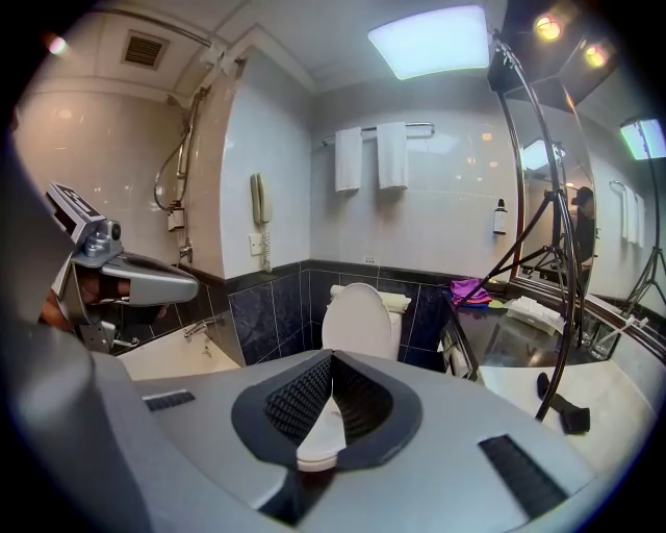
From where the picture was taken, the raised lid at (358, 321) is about 28.8 inches away.
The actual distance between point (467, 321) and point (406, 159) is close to 28.0 inches.
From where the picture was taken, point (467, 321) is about 17.4 inches away.
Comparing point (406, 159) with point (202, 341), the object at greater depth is point (202, 341).
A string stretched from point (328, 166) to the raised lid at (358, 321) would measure 35.5 inches.
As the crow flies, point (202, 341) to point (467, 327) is 56.9 inches.
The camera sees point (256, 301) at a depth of 27.3 inches.
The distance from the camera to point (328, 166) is 33.3 inches.
